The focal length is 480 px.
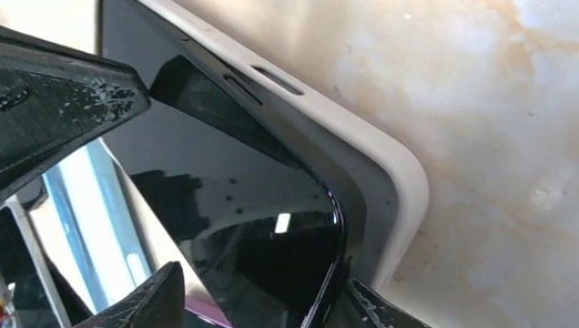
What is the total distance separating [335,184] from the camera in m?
0.113

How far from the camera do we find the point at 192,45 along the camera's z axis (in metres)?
0.145

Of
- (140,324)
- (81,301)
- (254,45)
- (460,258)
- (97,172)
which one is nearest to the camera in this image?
(140,324)

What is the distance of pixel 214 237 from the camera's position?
5.86 inches

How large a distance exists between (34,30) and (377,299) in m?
0.247

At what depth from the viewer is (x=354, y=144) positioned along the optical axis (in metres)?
0.119

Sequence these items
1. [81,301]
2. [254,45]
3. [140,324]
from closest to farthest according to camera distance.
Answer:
[140,324] → [254,45] → [81,301]

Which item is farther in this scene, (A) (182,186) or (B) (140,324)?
(A) (182,186)

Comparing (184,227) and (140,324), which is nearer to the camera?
(140,324)

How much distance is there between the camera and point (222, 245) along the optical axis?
0.146 meters

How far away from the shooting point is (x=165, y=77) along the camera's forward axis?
15.6 cm

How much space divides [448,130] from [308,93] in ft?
0.126

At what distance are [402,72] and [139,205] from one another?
0.154 meters

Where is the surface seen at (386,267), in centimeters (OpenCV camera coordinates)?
(2.5, 2.7, 12.3)

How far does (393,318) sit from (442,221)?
1.39 inches

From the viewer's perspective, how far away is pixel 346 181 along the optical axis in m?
0.115

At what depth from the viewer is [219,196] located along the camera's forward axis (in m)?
0.143

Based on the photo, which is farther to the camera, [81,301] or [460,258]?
[81,301]

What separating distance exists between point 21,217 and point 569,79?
14.65 inches

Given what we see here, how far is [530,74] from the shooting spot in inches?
4.01

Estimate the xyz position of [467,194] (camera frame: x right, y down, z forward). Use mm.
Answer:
(43, 7, 116)

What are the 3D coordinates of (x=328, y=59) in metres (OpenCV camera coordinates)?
(0.011, -0.029, 0.135)

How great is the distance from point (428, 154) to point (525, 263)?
0.034 m
